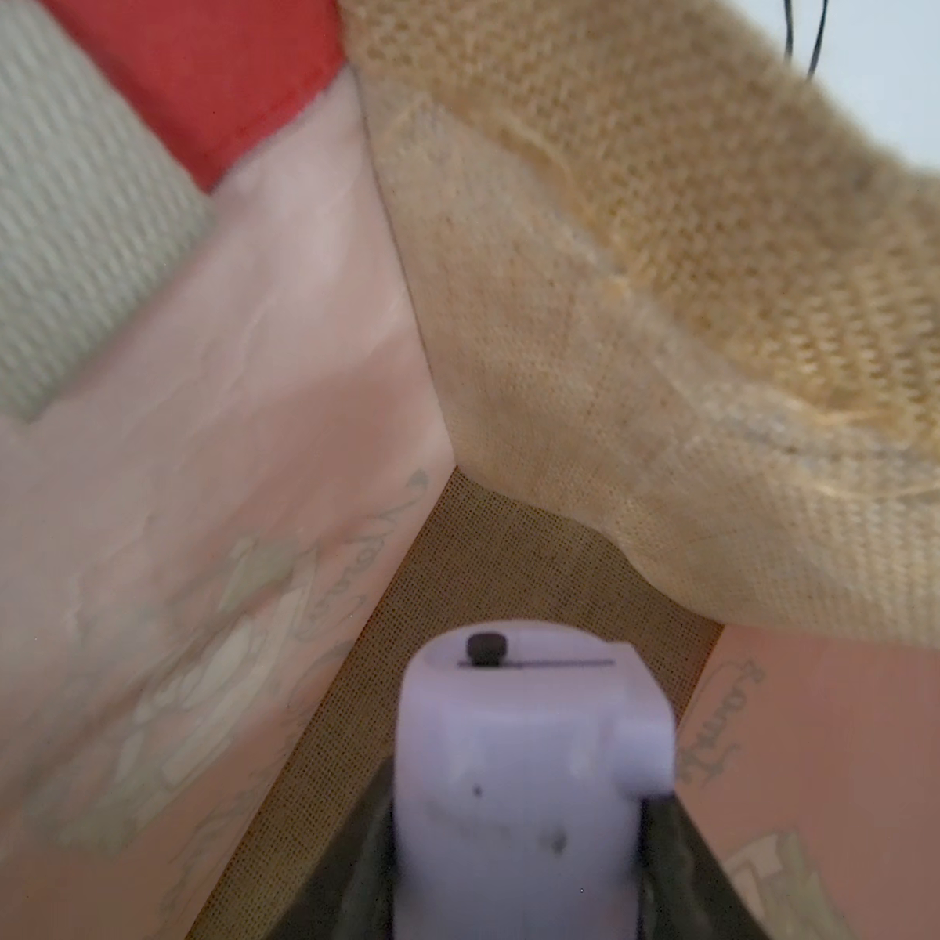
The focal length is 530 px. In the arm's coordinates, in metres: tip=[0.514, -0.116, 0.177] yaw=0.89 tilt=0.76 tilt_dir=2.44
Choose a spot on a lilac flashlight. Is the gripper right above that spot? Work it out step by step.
Lilac flashlight: at (527, 732)
Where the gripper would land: (518, 772)
Gap right in the image ≈ 0.000 m
Gap up in the image ≈ 0.011 m
Image right, in the arm's axes = (cos(yaw), sin(yaw)) = (cos(0.89), sin(0.89)) = (0.629, 0.777)
Image up, in the arm's axes = (-sin(yaw), cos(yaw)) = (-0.777, 0.629)
Move = gap right * image right + gap up * image up = 0.000 * (0.629, 0.777) + 0.011 * (-0.777, 0.629) = (-0.009, 0.007) m
New position = tip + move = (0.514, -0.116) + (-0.009, 0.007) = (0.505, -0.109) m
Distance to move = sqrt((-0.009)^2 + 0.007^2) = 0.011 m
Lined up (within 0.02 m)? 0.011 < 0.02, so yes
